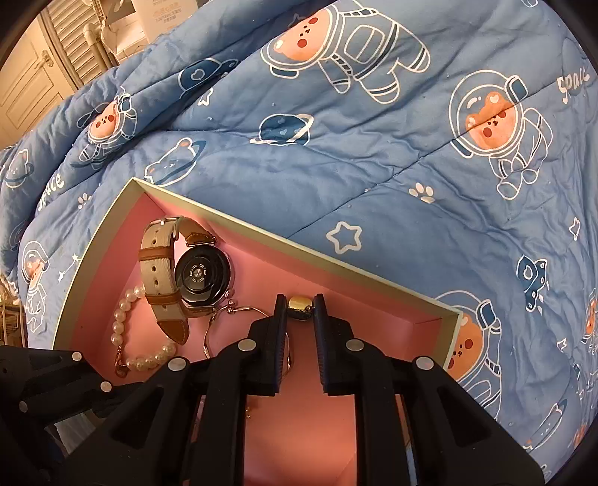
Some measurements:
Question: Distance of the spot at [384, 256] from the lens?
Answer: The distance between the camera and the spot at [384, 256] comes out to 135 mm.

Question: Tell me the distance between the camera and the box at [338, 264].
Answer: The photo places the box at [338, 264] at a depth of 89 mm.

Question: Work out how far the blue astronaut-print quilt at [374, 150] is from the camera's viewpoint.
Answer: By my estimate, the blue astronaut-print quilt at [374, 150] is 155 mm from the camera.

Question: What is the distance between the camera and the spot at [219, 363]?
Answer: In camera coordinates, the spot at [219, 363] has a depth of 67 mm.

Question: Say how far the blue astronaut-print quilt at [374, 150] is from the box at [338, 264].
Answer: The blue astronaut-print quilt at [374, 150] and the box at [338, 264] sit about 109 mm from each other.

